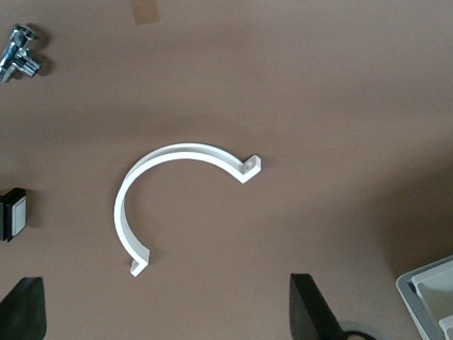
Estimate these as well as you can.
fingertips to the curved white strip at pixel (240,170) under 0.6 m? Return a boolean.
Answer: true
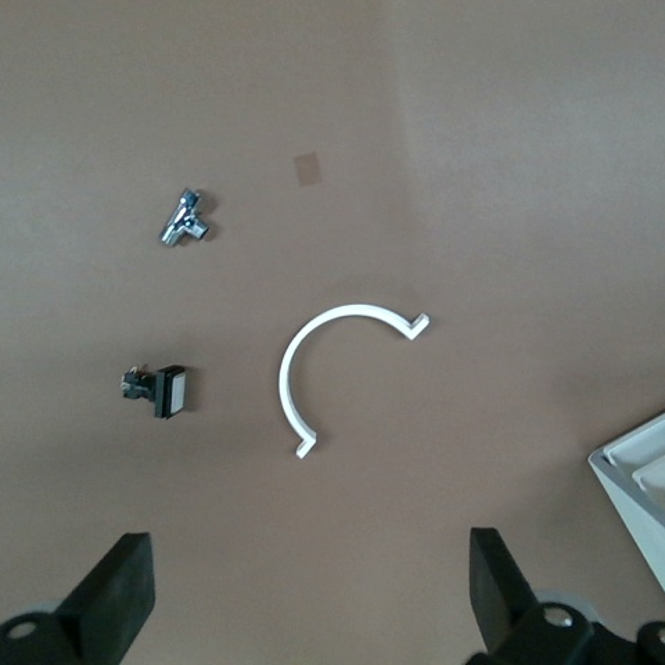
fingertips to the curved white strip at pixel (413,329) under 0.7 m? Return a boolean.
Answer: true
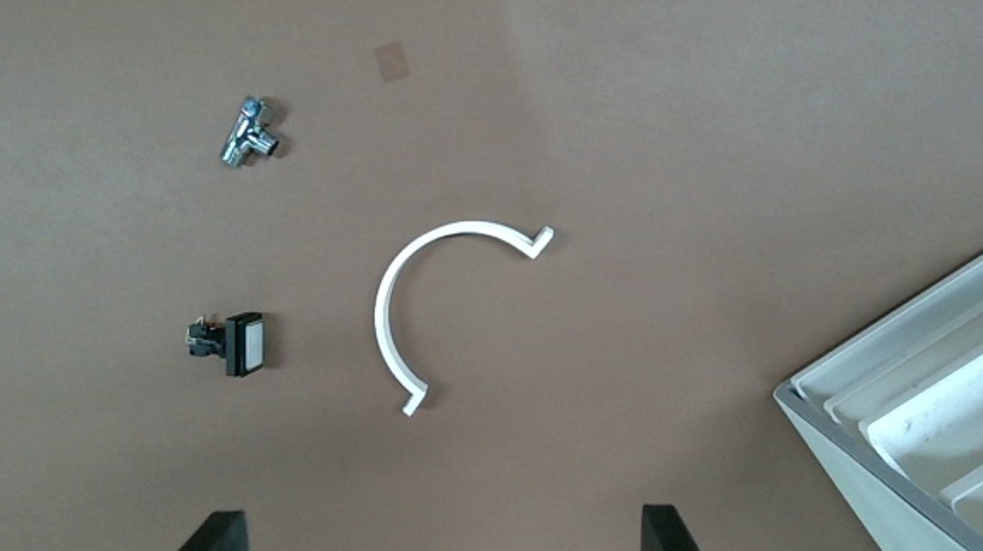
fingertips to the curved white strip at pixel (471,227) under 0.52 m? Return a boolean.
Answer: true
